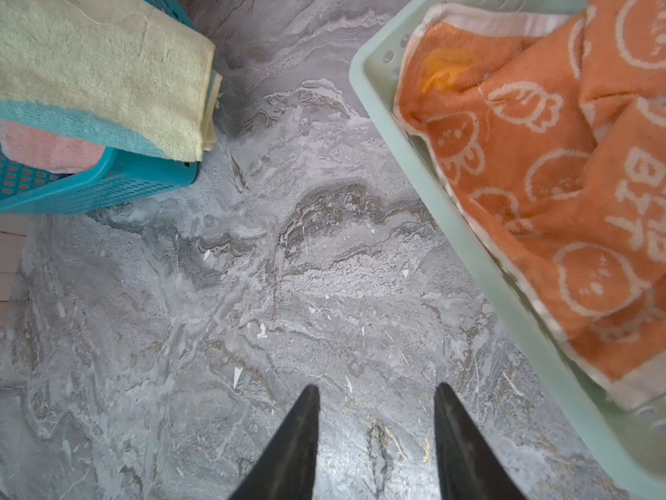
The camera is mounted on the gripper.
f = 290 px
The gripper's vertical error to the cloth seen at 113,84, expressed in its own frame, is 8 cm up.
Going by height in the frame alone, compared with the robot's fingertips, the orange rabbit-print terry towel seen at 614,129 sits higher.
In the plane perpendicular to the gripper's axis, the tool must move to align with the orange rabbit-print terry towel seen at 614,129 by 14 cm right and 6 cm up.
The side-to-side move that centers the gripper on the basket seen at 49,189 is 32 cm left.
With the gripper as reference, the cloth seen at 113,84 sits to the left.
